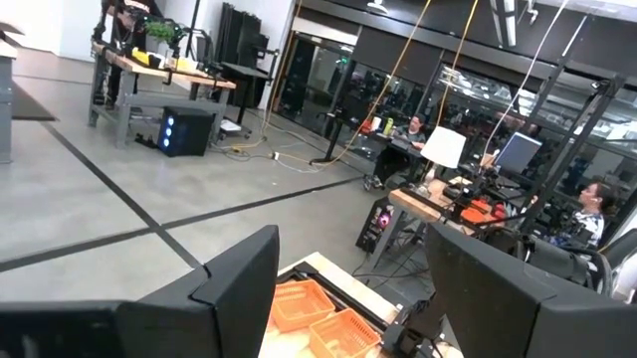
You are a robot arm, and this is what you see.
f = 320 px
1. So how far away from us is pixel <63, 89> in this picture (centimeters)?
434 centimeters.
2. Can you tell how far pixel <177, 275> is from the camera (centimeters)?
205 centimeters.
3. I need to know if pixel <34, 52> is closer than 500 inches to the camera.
Yep.
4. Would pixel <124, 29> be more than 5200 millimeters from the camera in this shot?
Nope.
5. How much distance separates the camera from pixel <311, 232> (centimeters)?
319 centimeters.
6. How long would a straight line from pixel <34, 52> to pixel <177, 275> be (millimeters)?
5595 millimeters.
